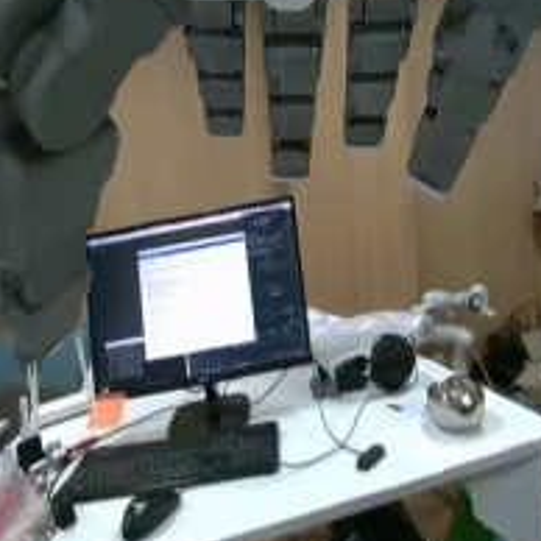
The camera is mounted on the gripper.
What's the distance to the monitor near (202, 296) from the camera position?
96.4 cm.

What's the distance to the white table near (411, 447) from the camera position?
72.6 cm.

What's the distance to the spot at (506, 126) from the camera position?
293.4 cm.

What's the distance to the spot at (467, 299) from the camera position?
257.3 cm.

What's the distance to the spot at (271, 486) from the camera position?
68.9 cm.

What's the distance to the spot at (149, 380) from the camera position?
94.6 cm.

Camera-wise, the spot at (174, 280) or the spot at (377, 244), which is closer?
The spot at (174, 280).

